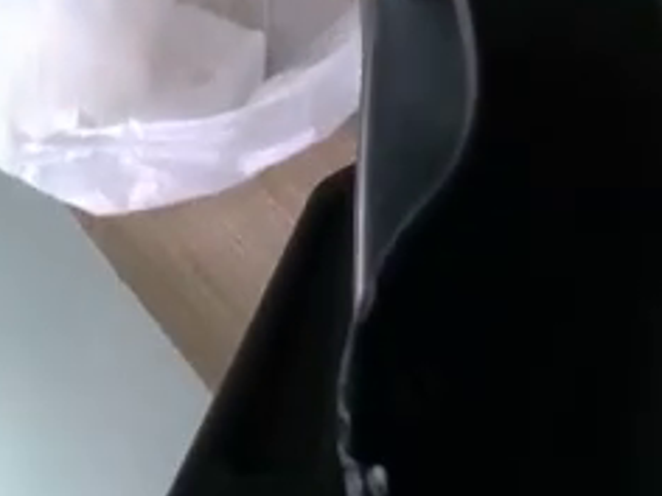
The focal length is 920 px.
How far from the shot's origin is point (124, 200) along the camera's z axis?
0.486 m

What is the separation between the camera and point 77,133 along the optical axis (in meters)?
0.417

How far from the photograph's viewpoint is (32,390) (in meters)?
1.580

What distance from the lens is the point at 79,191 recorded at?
1.576 ft

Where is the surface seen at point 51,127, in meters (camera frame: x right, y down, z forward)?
(-0.132, -0.058, 0.458)

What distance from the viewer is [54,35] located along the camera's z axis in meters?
0.478

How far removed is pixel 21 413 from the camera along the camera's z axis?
1.575 m

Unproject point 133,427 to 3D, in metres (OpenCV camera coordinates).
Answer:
(-0.297, 0.276, 1.448)

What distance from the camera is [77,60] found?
482mm

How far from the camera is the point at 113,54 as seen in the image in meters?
0.496

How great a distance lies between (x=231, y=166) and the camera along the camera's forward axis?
0.437 m

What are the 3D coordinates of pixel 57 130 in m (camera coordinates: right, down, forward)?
(-0.130, -0.057, 0.458)
